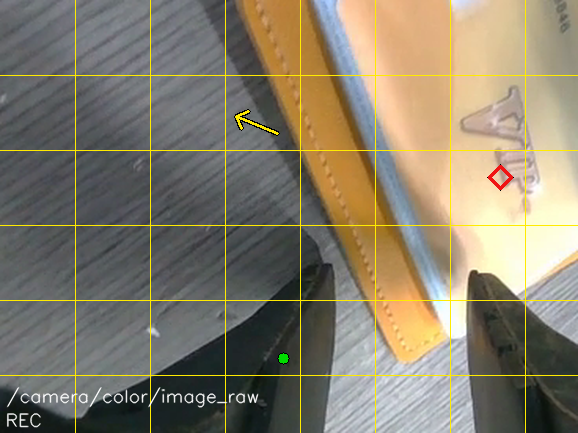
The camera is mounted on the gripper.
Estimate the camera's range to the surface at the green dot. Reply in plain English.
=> I'd say 95 millimetres.
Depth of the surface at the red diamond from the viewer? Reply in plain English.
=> Roughly 142 millimetres.
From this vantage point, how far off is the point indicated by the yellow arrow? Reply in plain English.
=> The camera is 130 millimetres from the point indicated by the yellow arrow.
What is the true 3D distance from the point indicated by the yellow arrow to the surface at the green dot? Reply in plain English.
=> Somewhere around 52 millimetres.
